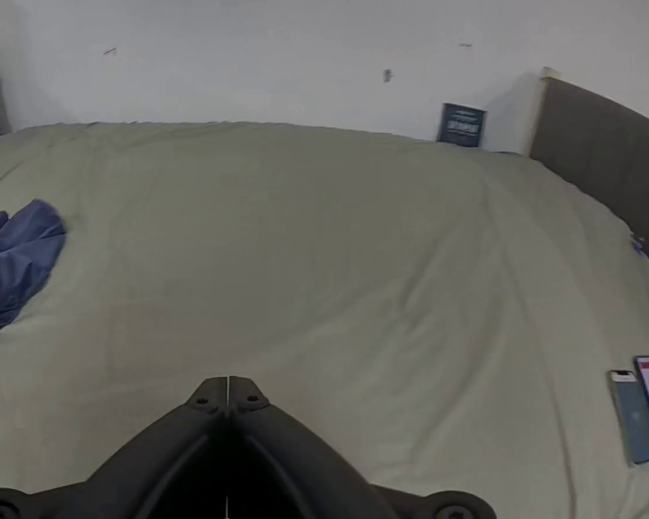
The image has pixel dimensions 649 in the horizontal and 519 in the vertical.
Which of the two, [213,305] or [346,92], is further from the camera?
[346,92]

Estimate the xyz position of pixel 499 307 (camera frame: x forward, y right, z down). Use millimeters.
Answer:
(424, 242, 65)

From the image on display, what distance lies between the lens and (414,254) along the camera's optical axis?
1.606 ft

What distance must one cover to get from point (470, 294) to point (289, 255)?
0.26 m

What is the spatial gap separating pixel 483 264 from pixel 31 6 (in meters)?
1.67

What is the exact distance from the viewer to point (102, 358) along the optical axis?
0.27m

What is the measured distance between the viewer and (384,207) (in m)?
0.59

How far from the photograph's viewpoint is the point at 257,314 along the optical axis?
1.166 feet

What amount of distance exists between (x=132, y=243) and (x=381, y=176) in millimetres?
518

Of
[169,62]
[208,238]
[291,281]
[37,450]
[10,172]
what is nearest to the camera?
[37,450]

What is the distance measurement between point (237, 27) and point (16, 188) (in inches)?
32.70

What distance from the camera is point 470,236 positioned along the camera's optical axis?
55.4 cm

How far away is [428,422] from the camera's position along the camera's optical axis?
28.8cm

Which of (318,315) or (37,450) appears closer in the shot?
(37,450)

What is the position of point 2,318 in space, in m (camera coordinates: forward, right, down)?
(0.257, -0.368, 0.080)

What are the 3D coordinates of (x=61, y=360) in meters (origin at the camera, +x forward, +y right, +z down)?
(0.251, -0.256, 0.110)

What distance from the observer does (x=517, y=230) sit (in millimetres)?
591

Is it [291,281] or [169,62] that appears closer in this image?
[291,281]

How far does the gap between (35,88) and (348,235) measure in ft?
4.64

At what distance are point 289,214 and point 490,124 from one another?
1004 millimetres

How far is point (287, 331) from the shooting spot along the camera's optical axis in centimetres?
34.6

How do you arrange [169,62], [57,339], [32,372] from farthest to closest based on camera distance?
[169,62] → [57,339] → [32,372]

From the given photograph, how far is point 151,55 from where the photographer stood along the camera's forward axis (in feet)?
2.94
